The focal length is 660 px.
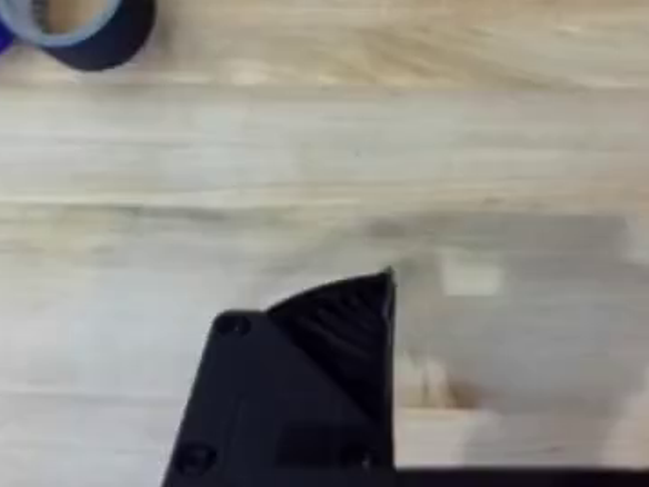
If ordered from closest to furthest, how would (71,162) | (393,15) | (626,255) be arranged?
(626,255) < (393,15) < (71,162)

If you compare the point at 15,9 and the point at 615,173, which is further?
the point at 15,9

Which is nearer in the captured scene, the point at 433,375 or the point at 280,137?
the point at 433,375

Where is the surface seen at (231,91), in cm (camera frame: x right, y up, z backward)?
(-6.7, 11.2, -49.8)

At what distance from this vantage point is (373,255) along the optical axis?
46.8cm

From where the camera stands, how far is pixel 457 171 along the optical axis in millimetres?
463

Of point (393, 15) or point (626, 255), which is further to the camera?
point (393, 15)

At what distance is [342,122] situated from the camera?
0.48m

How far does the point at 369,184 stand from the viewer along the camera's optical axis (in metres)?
0.47

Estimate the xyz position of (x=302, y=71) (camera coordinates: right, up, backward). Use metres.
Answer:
(-0.015, 0.126, -0.489)

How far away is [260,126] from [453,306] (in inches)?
7.52

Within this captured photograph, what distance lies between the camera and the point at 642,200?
0.44 m

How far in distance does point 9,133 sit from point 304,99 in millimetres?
224

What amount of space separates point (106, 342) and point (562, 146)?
355mm

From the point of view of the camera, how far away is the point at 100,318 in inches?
19.70

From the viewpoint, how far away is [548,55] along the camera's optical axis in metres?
0.46

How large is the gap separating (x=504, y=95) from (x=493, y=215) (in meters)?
0.09

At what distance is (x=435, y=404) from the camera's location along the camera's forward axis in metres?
0.45

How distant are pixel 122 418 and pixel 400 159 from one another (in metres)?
0.27

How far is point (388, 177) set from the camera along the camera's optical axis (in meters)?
0.47

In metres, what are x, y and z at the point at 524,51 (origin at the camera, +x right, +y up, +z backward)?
(0.143, 0.138, -0.461)

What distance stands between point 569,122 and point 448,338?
175mm

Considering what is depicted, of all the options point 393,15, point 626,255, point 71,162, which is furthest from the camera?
point 71,162
